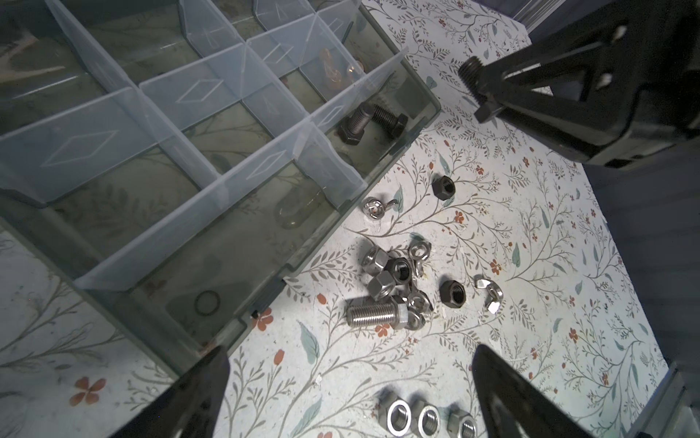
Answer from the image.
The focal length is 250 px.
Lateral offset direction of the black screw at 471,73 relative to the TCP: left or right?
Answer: right
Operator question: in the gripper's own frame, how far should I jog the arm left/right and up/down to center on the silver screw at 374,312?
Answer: 2.0 cm right / 6.7 cm down
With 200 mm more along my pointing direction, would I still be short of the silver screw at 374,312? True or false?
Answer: false
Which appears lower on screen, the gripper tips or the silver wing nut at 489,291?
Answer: the gripper tips
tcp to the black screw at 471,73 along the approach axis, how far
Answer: 12.4 cm
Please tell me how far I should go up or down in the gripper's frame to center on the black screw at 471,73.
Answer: 9.5 cm up
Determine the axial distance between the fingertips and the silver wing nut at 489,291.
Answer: 15.5 cm
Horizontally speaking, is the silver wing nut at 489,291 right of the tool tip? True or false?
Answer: true
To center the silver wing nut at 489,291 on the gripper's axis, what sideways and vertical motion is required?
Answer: 16.1 cm right / 10.9 cm down
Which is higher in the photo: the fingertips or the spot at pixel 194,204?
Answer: the spot at pixel 194,204
